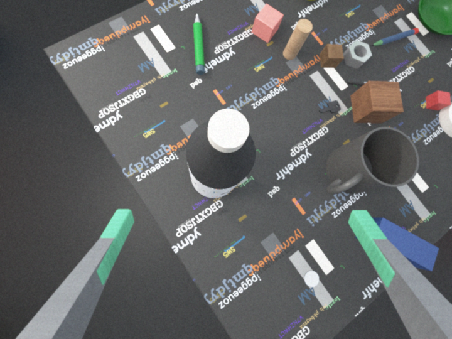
<question>In the gripper's own frame, what is the left/right and up/down move toward the block at x=408, y=244, in inches? Roughly is fine. Return JSON. Count left and down as positive.</question>
<answer>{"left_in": -10, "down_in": 8}</answer>
<question>Should the hand be moved left or right to match up with the mug? Return JSON.</question>
<answer>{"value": "right"}</answer>
<question>How far must I translate sideways so my jaws align with the marker at x=198, y=46, in inches? Roughly is fine. Return JSON. Count left as positive.</question>
<answer>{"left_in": 2}</answer>
<question>how far r the fingers from the cube at x=376, y=102
Give it in inches. Roughly is fine. Return JSON.</question>
<answer>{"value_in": 15}</answer>
<question>how to center the jaws on the cylinder? left or right, up or down, how much
Give it in inches. Roughly is fine. Return JSON. Count left and down as positive.</question>
<answer>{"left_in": -4, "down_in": -2}</answer>
<question>The block at x=408, y=244: how far in front of the fingers, along the direction the hand points, in inches? Roughly is fine. Return JSON.</question>
<answer>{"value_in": 6}</answer>
<question>wrist view, how much up or down to line the jaws with the marker at x=198, y=46, in inches? Roughly is fine. Return JSON. Use signs: + is down.</question>
<answer>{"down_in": -2}</answer>
